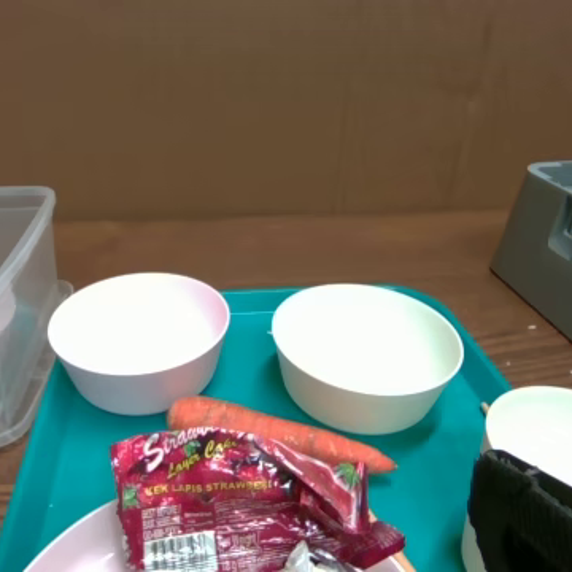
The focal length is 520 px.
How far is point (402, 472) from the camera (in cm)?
29.5
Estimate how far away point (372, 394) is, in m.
0.277
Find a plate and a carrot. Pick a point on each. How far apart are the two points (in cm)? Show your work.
Plate: at (96, 542), depth ≈ 24.3 cm
Carrot: at (196, 412), depth ≈ 30.0 cm
Difference across the image ≈ 6.5 cm
Depth difference = 30.0 - 24.3 = 5.7 cm
Distance = sqrt(difference across the image^2 + depth difference^2) = sqrt(6.5^2 + 5.7^2) = 8.6 cm
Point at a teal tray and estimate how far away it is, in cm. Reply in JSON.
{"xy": [64, 479], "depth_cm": 29.2}
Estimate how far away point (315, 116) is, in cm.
57.0
